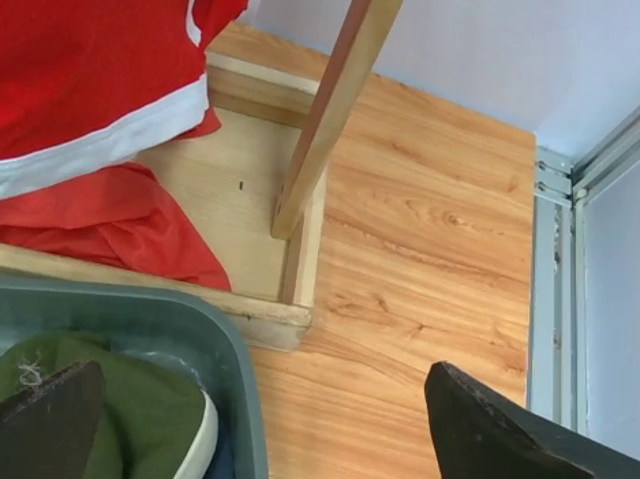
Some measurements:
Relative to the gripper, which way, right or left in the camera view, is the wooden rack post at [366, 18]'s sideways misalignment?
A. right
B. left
A
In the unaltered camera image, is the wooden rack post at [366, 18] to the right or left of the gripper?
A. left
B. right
B
